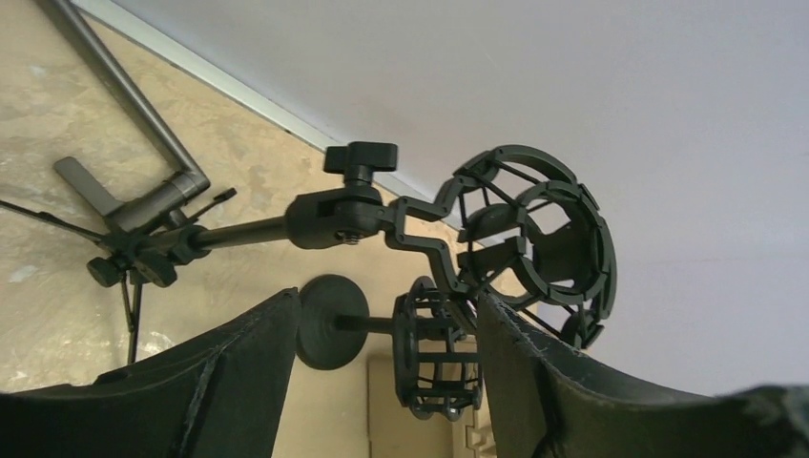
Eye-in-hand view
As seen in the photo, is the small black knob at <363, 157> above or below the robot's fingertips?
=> above
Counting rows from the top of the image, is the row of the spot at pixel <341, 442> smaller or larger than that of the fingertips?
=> larger
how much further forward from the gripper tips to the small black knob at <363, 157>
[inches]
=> 1.4 in
